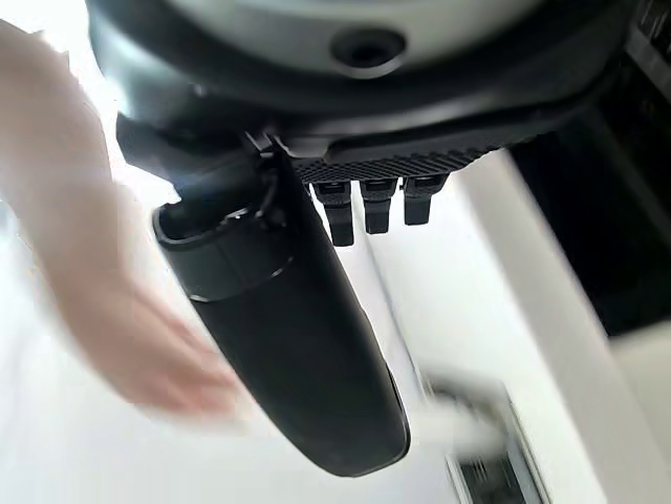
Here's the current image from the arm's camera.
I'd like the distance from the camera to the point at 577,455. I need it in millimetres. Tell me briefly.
The point at 577,455 has a depth from the camera of 180 mm.
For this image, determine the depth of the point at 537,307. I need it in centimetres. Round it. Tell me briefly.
The point at 537,307 sits 21 cm from the camera.
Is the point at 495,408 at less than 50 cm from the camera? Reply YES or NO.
YES
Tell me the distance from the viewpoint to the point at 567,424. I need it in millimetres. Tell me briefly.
The point at 567,424 is at a depth of 184 mm.
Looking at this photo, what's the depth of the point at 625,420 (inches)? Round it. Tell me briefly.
Measured from the camera, the point at 625,420 is 8 in away.
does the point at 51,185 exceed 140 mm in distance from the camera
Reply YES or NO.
YES
